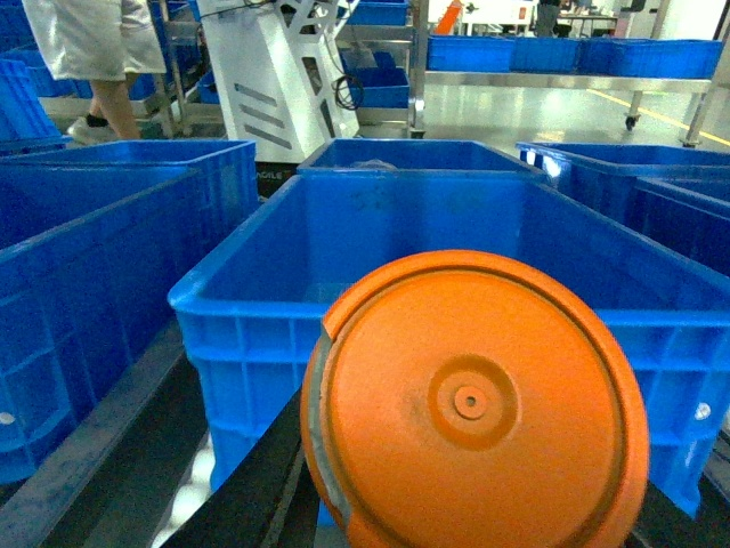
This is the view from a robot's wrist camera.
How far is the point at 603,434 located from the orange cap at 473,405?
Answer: 0.7 inches
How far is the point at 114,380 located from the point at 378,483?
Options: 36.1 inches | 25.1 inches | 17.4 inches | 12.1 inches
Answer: 17.4 inches
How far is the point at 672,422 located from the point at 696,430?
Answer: 0.6 inches
